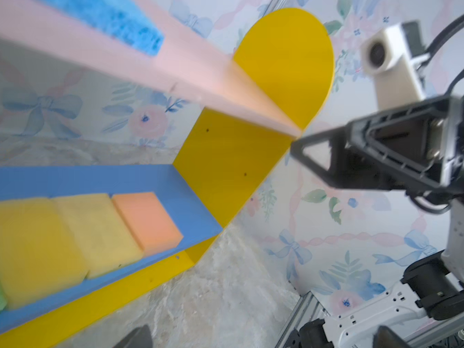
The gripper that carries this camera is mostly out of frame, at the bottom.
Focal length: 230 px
The orange sponge at (158,235): how far in front of the fingers, along the direction the hand points? -> About 243 millimetres
gap between jaw tips and the dull yellow sponge at (109,248)? -> About 292 millimetres
Which direction, left or right, aligns the end effector with the orange sponge at (158,235)? -> Left
